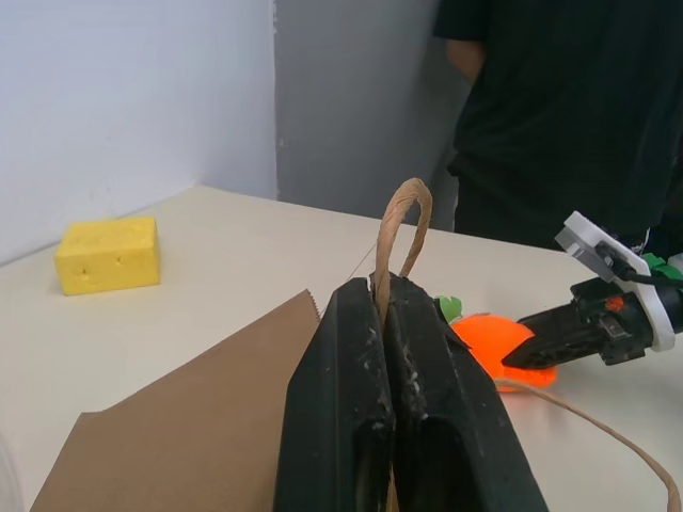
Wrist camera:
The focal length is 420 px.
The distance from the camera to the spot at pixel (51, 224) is 56 cm.
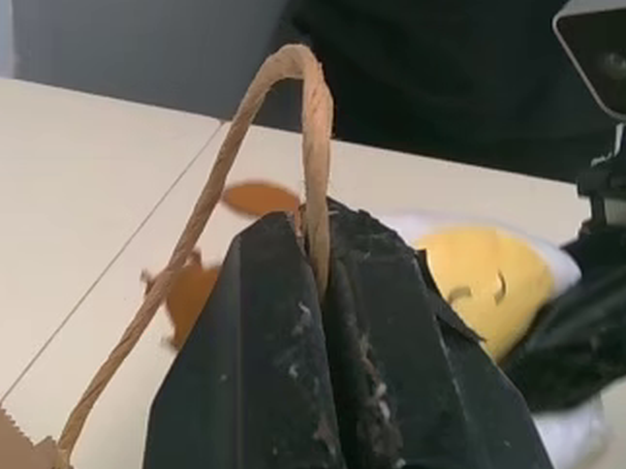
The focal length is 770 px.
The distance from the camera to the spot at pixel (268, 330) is 7 cm.
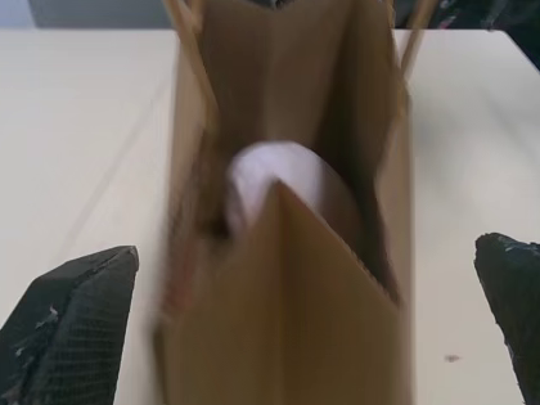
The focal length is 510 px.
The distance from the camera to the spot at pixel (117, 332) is 9 cm.
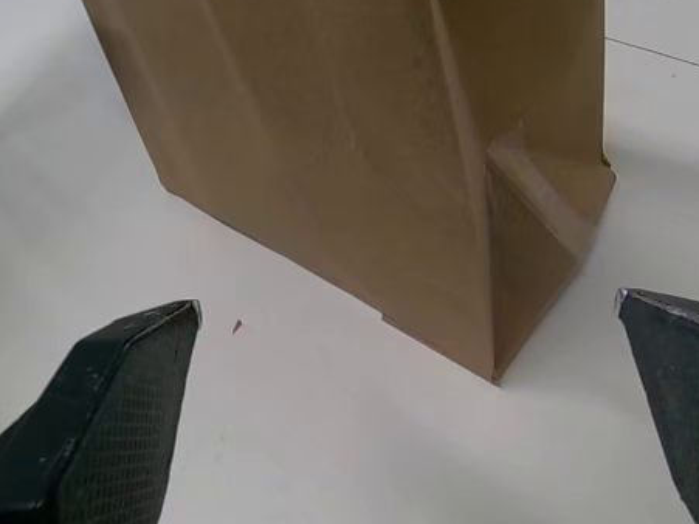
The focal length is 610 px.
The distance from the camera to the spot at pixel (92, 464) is 6 cm.
